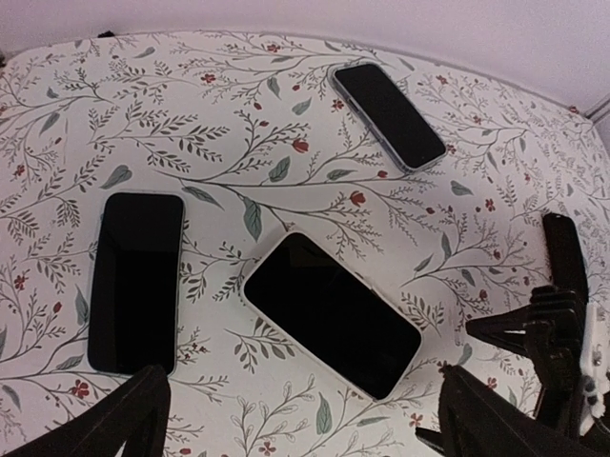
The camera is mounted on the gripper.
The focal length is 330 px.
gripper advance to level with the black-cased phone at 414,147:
26cm
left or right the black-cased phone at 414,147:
Right
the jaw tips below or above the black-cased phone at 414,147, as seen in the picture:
Below
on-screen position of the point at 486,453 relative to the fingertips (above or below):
Below
